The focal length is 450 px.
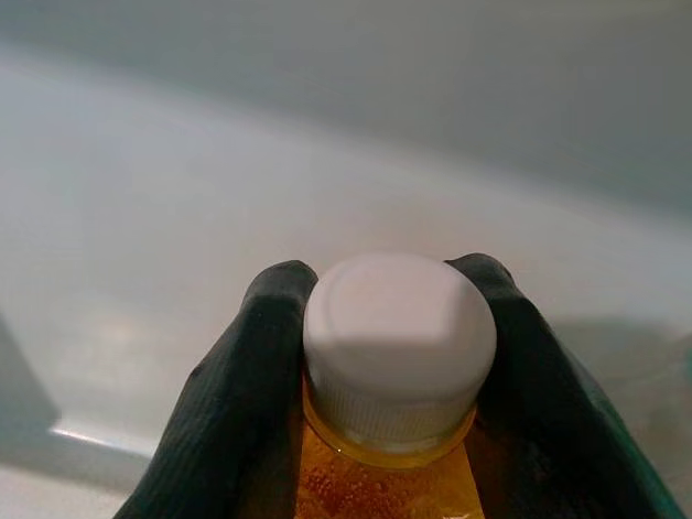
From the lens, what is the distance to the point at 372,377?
6.2 cm

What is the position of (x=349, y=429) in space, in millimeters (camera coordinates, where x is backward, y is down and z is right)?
(-68, 26, 1)

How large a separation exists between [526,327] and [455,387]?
0.016 meters

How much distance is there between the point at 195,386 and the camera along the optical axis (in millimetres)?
63

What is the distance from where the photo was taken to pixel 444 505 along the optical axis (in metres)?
0.078

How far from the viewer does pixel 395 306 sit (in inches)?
2.74

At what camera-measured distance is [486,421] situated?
6.8 cm

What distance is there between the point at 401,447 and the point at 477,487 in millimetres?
19

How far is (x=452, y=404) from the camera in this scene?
2.49 inches

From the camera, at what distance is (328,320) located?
2.64 inches

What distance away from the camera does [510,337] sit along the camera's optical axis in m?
0.067

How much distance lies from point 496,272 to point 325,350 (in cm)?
3.8

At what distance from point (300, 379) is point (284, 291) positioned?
0.015 m

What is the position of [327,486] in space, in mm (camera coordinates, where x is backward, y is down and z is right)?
(-77, 39, -3)

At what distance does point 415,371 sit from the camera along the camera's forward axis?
0.204 ft

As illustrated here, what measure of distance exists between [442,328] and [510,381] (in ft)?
0.039

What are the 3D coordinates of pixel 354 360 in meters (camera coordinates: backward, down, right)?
(-0.063, 0.014, 0.001)
